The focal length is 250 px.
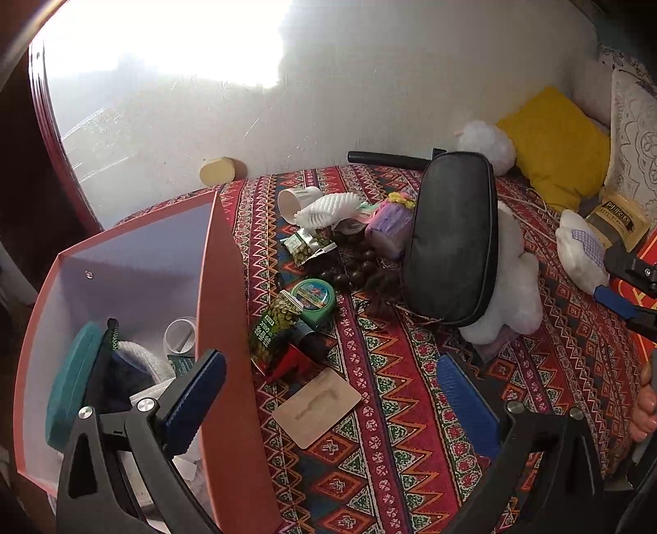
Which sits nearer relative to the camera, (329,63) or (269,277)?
(269,277)

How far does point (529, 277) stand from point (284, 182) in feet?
1.514

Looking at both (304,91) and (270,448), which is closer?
(270,448)

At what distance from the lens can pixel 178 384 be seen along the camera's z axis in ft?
0.244

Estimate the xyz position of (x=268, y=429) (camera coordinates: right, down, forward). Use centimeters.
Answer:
(-5.6, 14.4, 20.6)

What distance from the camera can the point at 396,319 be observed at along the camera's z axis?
0.284 meters

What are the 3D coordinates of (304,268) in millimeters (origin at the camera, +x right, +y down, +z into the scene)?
(-31, -14, 335)

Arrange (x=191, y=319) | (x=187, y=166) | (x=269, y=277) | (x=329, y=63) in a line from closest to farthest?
(x=191, y=319) → (x=269, y=277) → (x=329, y=63) → (x=187, y=166)

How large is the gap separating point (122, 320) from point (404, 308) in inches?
15.62

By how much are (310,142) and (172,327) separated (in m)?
0.514

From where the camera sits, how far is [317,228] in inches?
12.67

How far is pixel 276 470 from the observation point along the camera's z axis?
0.589ft

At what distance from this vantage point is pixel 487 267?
21.6 centimetres

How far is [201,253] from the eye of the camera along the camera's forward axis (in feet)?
0.988

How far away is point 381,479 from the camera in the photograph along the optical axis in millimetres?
171

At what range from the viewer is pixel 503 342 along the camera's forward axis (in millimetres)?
252

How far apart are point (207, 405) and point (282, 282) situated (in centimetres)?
24.4

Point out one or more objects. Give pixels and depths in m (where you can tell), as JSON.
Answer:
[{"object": "black pouch", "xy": [452, 238], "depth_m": 0.251}, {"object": "clear cup", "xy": [179, 335]}, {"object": "patterned bedspread", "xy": [403, 411], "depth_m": 0.214}, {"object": "teal case", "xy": [68, 382]}]
